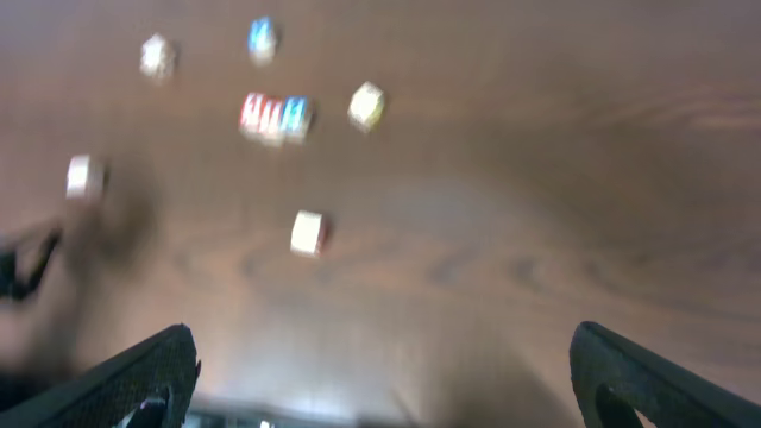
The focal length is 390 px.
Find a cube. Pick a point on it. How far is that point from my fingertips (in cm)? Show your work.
Where the fingertips would meet: pixel (376, 353), depth ≈ 9.5 cm
Cube: pixel (365, 107), depth ≈ 50.5 cm
Ahead = object depth - fingertip depth = 50.5 - 9.5 = 41.0 cm
Right of the fingertips ≈ -1.5 cm
Down from the fingertips ≈ -17.2 cm
Distance = √(ahead² + right² + down²) = √(41.0² + (-1.5)² + (-17.2)²) = 44.5 cm
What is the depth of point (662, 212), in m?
0.436
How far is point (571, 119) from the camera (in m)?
0.491
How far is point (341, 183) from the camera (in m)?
0.503
